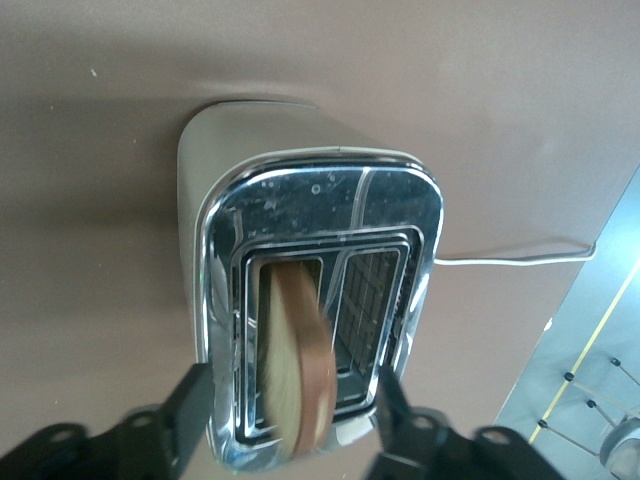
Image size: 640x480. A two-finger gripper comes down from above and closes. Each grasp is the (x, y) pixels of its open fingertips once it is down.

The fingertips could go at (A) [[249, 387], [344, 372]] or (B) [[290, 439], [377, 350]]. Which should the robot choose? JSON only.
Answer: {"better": "A", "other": "slips"}

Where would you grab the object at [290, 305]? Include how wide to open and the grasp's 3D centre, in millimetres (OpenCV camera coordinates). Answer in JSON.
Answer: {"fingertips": [[244, 385], [349, 367]], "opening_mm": 67, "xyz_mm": [-14, 81, 234]}

